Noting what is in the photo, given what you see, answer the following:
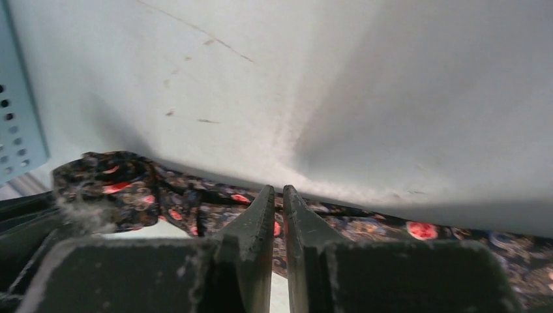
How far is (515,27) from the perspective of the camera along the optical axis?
0.09m

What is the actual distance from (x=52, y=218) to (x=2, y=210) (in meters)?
0.03

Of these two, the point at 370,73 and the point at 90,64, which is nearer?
the point at 370,73

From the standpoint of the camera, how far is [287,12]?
12.2cm

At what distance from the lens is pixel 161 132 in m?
0.20

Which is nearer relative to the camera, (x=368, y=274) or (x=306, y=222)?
(x=368, y=274)

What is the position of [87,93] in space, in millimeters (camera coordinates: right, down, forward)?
(-155, -51, 225)

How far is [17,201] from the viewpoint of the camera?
19.9 cm

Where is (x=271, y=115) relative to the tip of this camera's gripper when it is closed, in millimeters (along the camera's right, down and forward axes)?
(-3, -40, 0)

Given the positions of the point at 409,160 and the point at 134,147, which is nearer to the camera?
the point at 409,160

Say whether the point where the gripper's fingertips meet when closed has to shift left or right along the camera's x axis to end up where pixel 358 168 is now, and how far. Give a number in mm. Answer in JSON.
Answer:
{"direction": "right", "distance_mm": 40}

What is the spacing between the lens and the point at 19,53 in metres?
0.24

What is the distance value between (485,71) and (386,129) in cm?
4.1

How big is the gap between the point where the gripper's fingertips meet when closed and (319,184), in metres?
0.02

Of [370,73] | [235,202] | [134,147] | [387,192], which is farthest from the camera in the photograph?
[134,147]

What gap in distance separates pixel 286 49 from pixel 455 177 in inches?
3.67

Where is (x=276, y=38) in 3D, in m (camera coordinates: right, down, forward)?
(-0.001, -0.055, 0.129)

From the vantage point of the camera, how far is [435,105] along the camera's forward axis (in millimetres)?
111

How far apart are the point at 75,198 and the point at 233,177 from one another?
115 millimetres

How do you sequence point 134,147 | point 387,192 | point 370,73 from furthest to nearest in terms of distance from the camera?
point 134,147
point 387,192
point 370,73

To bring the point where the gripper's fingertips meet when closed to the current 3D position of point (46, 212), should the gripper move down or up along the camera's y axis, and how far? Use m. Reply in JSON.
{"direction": "down", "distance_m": 0.021}

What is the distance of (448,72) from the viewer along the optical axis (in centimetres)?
10.4

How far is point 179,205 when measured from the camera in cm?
21.0

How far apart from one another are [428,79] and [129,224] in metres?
0.23

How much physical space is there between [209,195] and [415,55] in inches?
5.89

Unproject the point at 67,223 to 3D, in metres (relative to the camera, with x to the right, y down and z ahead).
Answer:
(-0.152, 0.048, 0.200)

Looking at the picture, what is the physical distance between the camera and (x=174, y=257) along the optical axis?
38 mm
